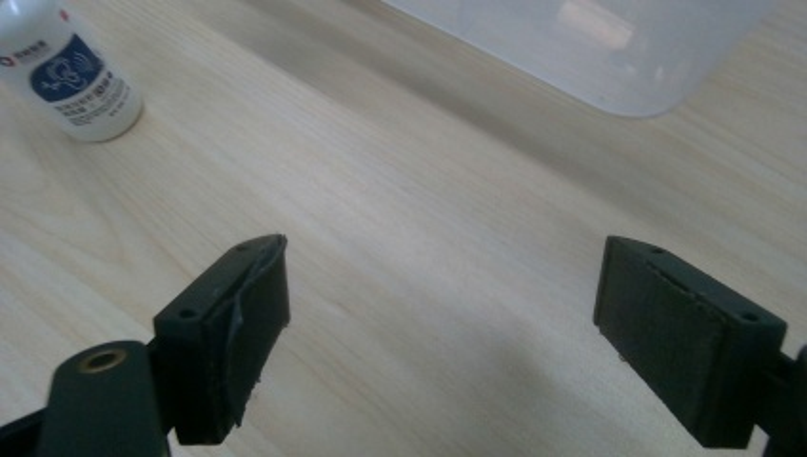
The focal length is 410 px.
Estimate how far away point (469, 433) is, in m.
0.12
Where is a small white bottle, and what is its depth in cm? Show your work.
Pixel: (54, 67)
Opposite edges: (26, 97), (90, 42)
Span in the image = sqrt((90 - 26)^2 + (97 - 42)^2) = 84 px
Actual span ≈ 2.8 cm
Depth = focal length * actual span / span in the image = 410 * 2.8 / 84 = 13.7 cm
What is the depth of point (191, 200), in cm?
15.0
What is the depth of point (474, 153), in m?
0.16
